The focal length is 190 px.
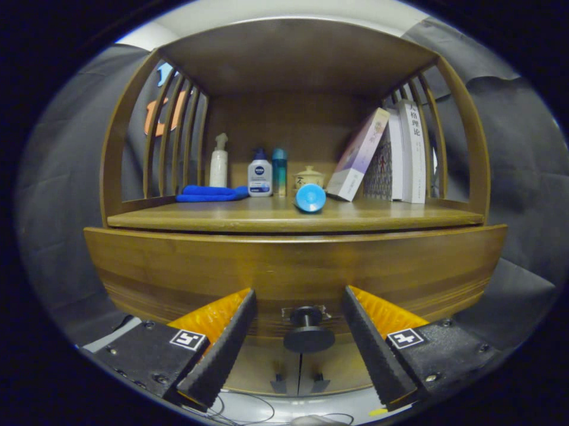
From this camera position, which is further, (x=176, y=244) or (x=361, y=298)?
(x=176, y=244)

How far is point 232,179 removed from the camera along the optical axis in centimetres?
50.8

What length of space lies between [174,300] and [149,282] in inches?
1.44

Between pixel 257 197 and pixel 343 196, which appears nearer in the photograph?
pixel 343 196

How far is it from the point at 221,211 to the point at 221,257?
0.289 ft

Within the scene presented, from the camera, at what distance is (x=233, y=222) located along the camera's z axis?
0.531ft

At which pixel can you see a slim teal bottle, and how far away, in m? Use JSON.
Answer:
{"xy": [279, 171], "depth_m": 0.480}

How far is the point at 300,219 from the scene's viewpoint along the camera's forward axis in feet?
0.529

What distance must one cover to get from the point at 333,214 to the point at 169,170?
0.360 metres

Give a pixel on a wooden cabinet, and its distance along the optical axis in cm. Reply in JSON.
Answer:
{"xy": [294, 77], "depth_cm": 36.8}

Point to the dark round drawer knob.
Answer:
(308,331)

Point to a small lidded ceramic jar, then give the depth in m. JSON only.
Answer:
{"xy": [309, 176], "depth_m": 0.418}

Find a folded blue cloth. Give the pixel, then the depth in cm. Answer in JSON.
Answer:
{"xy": [209, 193], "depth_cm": 36.8}

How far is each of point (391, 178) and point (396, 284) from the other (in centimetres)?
28.1

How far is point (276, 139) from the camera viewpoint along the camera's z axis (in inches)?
19.18

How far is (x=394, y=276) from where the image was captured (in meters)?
0.144

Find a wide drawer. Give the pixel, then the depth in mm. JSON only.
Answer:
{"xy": [181, 266], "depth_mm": 149}

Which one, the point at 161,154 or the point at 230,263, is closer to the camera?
the point at 230,263

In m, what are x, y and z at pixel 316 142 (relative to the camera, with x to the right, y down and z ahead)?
(0.084, -0.222, 0.487)

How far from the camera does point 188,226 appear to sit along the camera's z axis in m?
0.162

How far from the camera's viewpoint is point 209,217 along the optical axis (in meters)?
0.175

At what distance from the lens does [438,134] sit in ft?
0.777

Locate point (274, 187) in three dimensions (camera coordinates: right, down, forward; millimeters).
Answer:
(-26, -76, 488)
